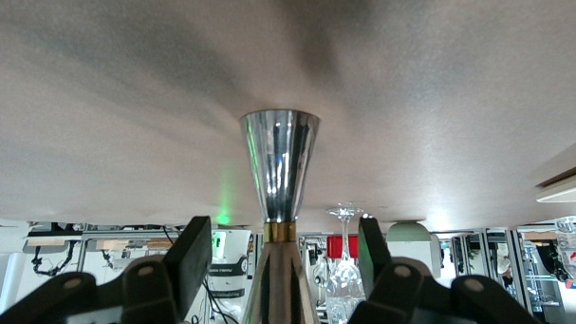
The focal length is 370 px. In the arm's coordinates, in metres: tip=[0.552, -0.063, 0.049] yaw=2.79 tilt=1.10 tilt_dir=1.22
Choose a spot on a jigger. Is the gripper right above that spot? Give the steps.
Jigger: pixel (279, 135)
Where the gripper would land: (283, 243)
Error right in the image ~ -0.001 m
Error up in the image ~ 0.015 m
Image right, in the arm's axes = (cos(yaw), sin(yaw)) = (cos(2.79), sin(2.79)) = (-0.939, 0.344)
Image up, in the arm's axes = (-sin(yaw), cos(yaw)) = (-0.344, -0.939)
Move = error right * image right + error up * image up = -0.001 * (-0.939, 0.344) + 0.015 * (-0.344, -0.939) = (-0.004, -0.014) m
New position = tip + move = (0.552, -0.063) + (-0.004, -0.014) = (0.548, -0.077) m
Distance to move = sqrt((-0.004)**2 + (-0.014)**2) = 0.015 m
Lined up (within 0.02 m)? 0.015 < 0.02, so yes
